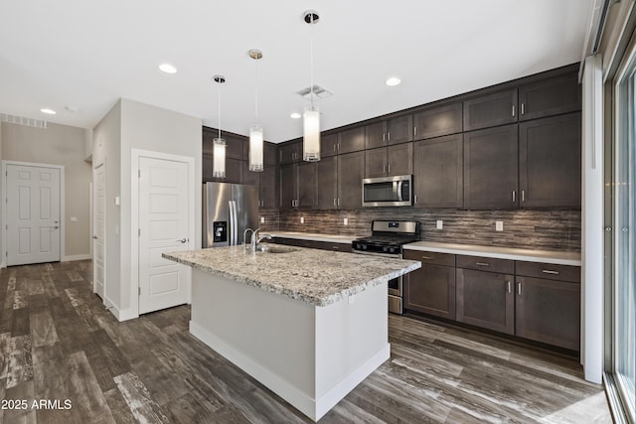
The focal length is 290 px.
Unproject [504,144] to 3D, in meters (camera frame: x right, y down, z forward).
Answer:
(1.94, -0.70, 3.04)

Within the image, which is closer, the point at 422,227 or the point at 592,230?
the point at 592,230

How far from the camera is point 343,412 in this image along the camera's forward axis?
1.85m

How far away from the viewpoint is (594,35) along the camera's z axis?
6.40 feet

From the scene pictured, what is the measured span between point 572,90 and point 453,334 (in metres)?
2.57

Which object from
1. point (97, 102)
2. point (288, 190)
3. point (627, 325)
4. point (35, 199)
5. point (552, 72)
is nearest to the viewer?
point (627, 325)

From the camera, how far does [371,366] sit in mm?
2293

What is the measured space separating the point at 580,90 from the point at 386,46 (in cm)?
187

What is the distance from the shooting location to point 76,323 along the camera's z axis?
3293 mm

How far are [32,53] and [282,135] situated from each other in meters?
3.11

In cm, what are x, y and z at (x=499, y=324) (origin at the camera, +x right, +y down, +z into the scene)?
(176, 109, 284)

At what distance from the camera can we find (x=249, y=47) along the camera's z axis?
7.55 ft

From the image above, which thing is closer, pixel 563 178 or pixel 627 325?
pixel 627 325

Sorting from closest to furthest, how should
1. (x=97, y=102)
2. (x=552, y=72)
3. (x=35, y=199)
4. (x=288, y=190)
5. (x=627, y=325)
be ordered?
(x=627, y=325), (x=552, y=72), (x=97, y=102), (x=288, y=190), (x=35, y=199)

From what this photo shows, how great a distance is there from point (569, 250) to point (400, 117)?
2341mm

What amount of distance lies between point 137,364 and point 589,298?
3559mm

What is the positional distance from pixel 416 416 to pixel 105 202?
13.8 feet

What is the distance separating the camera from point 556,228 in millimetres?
2982

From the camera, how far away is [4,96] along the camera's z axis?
10.8 ft

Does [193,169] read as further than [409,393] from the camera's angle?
Yes

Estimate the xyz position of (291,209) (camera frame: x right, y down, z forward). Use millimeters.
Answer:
(-479, -54, 5309)

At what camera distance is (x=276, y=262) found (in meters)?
2.24

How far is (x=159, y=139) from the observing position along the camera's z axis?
3.68m
